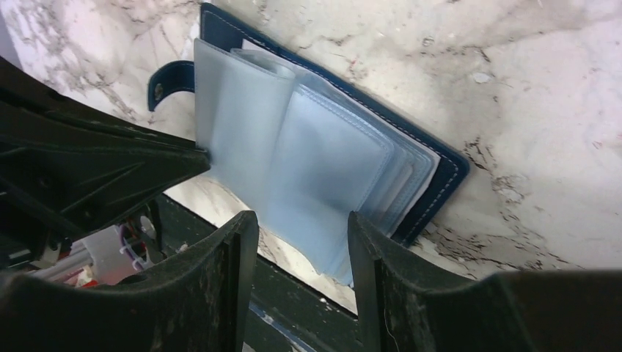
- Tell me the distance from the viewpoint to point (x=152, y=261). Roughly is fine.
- The camera is 16 inches from point (x=152, y=261).
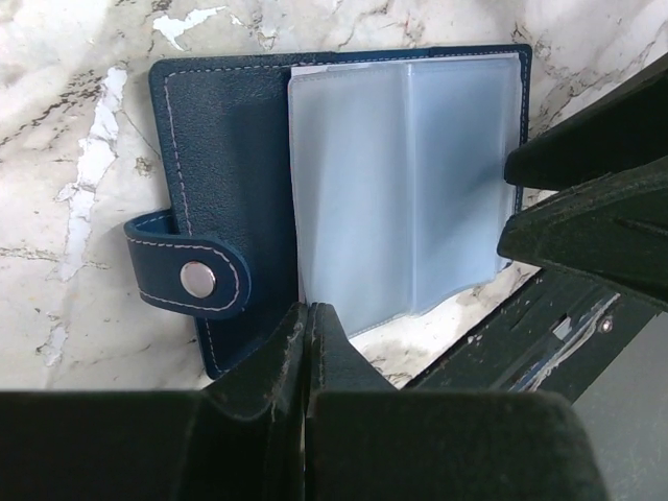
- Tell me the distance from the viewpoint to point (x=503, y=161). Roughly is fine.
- The camera is 8 inches from point (x=503, y=161).
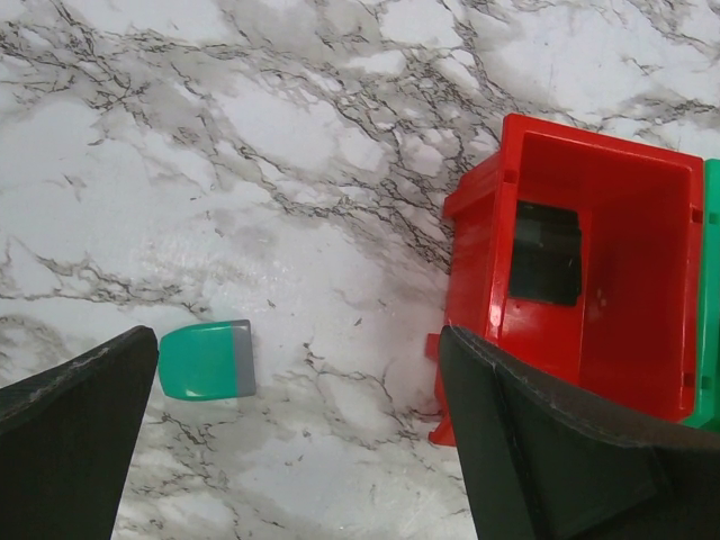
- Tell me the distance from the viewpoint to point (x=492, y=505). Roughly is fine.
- The camera is 4 inches from point (x=492, y=505).
